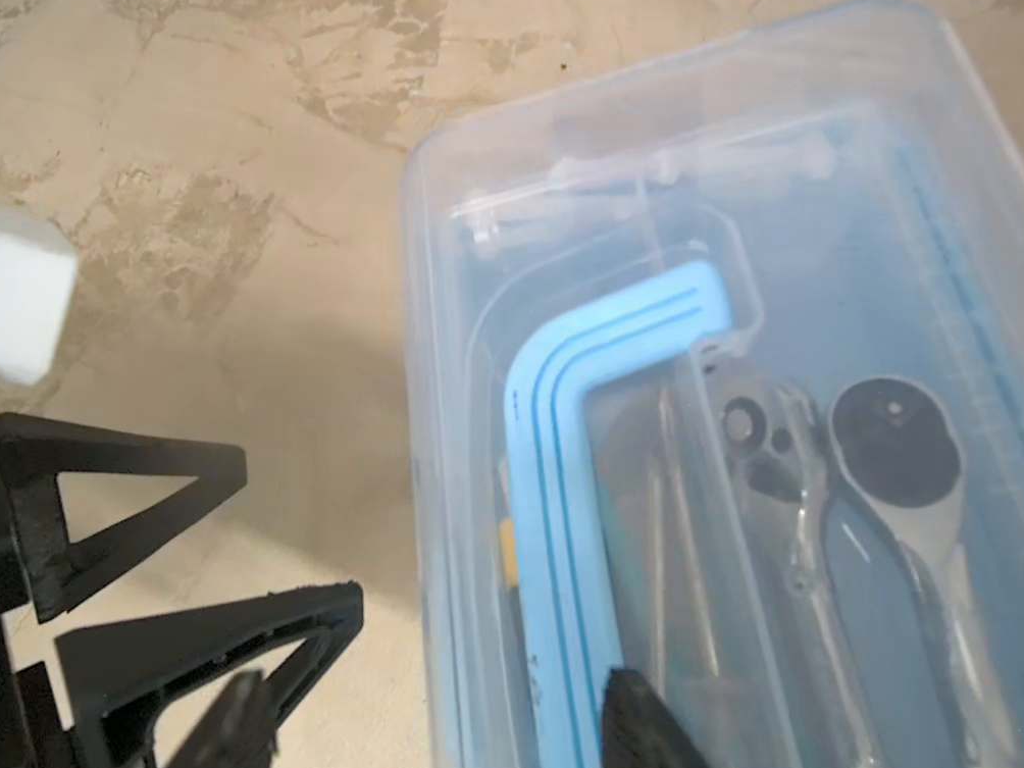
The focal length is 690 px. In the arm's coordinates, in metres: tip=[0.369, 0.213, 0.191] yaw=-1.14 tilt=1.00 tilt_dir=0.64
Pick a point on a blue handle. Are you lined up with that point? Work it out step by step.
Blue handle: at (569, 402)
Where the gripper would land, going straight down: (586, 724)
Error right in the picture ≈ 0.019 m, ignoring height (the point only appears left of the landing spot because of the viewpoint)
Error up in the picture ≈ 0.061 m
Picture right, in the arm's axes = (cos(yaw), sin(yaw)) = (cos(-1.14), sin(-1.14)) = (0.418, -0.909)
Picture up, in the arm's axes = (-sin(yaw), cos(yaw)) = (0.909, 0.418)
Move = error right * picture right + error up * picture up = 0.019 * (0.418, -0.909) + 0.061 * (0.909, 0.418) = (0.063, 0.008) m
Target = tip + move = (0.369, 0.213) + (0.063, 0.008) = (0.432, 0.221) m
Distance to move = sqrt(0.063^2 + 0.008^2) = 0.064 m
Lined up (within 0.02 m)? 0.064 >= 0.02, so no
